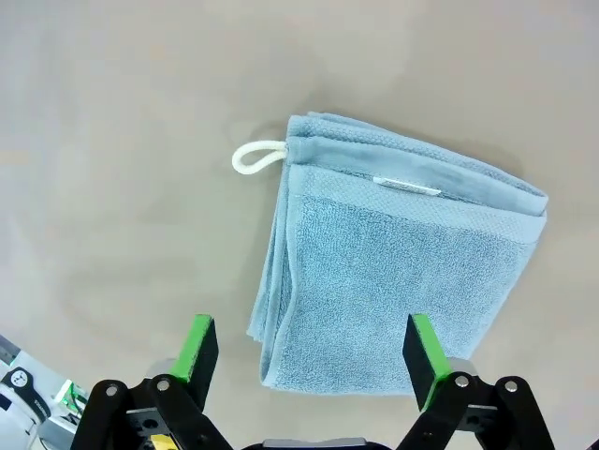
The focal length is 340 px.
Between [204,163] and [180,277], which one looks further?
[180,277]

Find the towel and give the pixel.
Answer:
(393,271)

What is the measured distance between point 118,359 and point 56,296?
0.10m

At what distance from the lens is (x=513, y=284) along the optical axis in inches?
8.44

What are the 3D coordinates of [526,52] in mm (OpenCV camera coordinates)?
(140, -111, 158)

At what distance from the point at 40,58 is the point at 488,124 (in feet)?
1.08

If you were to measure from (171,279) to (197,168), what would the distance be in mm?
96

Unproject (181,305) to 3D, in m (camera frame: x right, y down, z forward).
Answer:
(-0.099, 0.062, 0.266)

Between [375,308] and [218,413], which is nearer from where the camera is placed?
[375,308]

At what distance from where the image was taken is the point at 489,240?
0.648 ft

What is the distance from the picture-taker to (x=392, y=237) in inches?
7.97

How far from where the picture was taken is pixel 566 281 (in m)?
0.22

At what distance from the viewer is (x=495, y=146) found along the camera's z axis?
187 millimetres

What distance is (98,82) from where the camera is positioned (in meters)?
0.20

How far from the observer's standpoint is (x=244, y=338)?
27.2 centimetres

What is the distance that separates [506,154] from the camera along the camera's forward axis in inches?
7.38

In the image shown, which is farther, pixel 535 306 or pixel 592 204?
pixel 535 306

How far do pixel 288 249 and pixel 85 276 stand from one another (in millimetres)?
200
